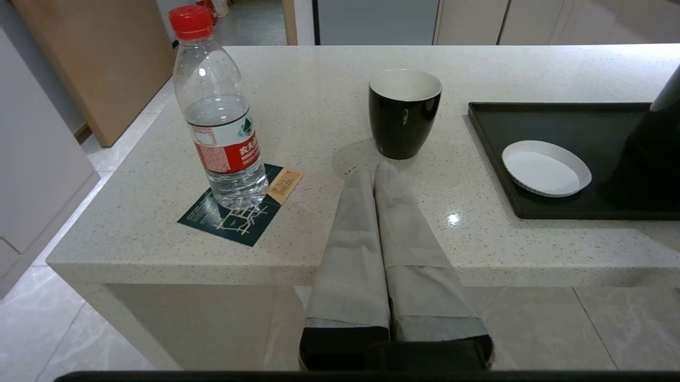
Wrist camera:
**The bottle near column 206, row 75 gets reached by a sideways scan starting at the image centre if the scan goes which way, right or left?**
Left.

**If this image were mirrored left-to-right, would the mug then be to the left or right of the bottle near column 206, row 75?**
Left.

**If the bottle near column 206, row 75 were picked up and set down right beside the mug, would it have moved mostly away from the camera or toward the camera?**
Away from the camera.

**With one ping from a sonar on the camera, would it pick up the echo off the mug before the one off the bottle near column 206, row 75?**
No.

